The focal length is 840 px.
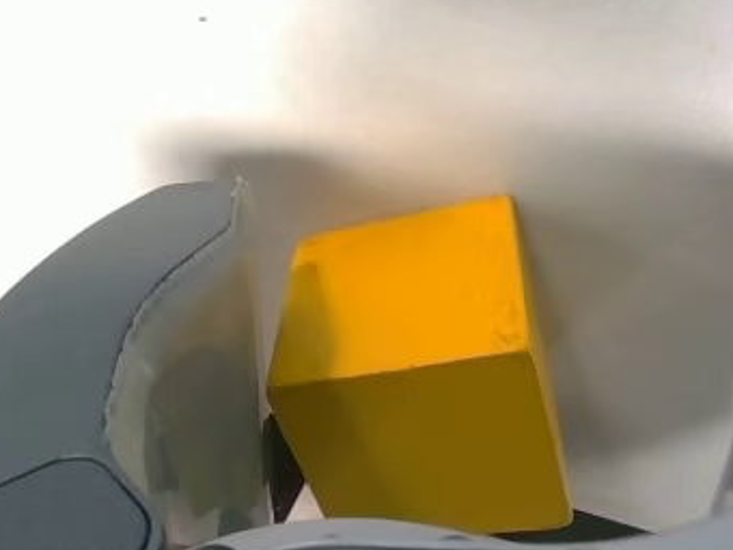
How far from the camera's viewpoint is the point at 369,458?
0.423ft

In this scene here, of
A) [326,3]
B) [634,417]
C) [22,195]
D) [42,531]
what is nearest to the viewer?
[42,531]

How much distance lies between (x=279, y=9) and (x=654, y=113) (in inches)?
2.43

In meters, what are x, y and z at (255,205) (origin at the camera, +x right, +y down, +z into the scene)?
(-0.021, -0.013, 0.155)

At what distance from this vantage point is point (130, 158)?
0.495 feet

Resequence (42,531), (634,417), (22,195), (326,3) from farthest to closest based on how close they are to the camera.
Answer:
(634,417)
(22,195)
(326,3)
(42,531)

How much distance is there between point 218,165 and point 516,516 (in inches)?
3.05

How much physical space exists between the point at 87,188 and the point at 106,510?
10.0 cm

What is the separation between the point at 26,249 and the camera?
16.5 cm

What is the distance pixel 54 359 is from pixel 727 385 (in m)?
0.14

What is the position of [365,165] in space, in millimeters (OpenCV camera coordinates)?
(-1, -19, 149)

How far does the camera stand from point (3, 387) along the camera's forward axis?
80 mm

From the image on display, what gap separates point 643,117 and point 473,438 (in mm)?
59

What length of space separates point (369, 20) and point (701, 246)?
0.07m

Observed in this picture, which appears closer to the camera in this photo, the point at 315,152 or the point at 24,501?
the point at 24,501

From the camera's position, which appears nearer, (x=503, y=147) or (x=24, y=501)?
(x=24, y=501)

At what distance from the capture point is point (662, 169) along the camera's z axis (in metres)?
0.15

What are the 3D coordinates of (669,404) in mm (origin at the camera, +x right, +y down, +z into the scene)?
(60, 26, 180)

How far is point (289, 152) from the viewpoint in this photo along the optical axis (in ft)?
0.49

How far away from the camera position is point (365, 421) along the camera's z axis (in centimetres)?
12.5

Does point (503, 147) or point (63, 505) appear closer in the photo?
point (63, 505)

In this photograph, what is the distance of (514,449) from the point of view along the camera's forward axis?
0.418ft

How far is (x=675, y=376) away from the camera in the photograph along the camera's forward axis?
17.5 cm
